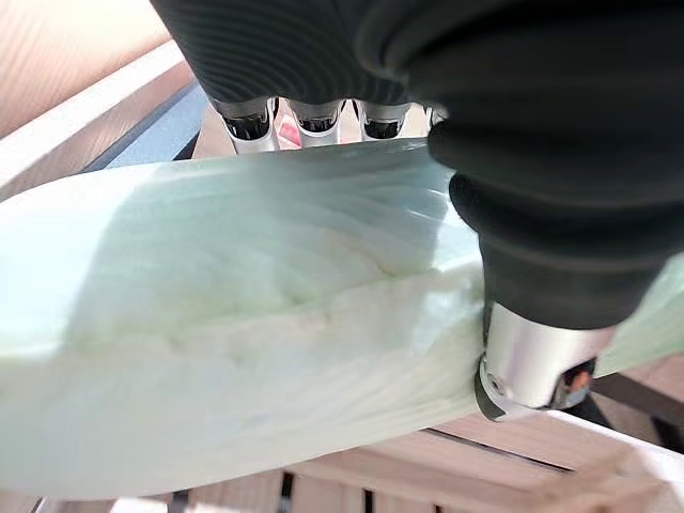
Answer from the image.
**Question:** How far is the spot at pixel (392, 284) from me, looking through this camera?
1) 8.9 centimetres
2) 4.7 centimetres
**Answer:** 1

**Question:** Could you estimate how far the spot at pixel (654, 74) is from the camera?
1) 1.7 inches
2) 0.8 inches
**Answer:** 1

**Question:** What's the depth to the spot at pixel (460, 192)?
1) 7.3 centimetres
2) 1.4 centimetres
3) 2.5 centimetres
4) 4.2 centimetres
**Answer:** 1

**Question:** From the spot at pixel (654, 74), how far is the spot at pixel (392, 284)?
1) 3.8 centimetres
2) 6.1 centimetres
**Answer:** 2

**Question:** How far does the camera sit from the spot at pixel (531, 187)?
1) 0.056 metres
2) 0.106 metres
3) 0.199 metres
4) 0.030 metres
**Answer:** 1

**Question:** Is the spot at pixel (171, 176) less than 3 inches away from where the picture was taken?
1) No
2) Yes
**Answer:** 1

